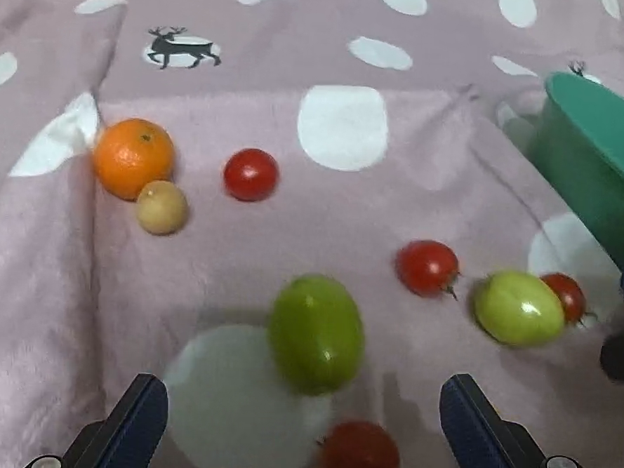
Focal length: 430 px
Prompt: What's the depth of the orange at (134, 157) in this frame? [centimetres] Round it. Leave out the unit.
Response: 20

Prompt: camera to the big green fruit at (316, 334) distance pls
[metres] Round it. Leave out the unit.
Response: 0.15

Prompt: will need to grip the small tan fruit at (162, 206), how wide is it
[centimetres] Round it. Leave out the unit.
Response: 3

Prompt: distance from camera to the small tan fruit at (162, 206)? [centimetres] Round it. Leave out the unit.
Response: 20

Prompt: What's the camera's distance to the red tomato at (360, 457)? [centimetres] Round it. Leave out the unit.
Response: 13

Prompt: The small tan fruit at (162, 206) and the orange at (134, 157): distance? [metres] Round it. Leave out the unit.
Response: 0.03

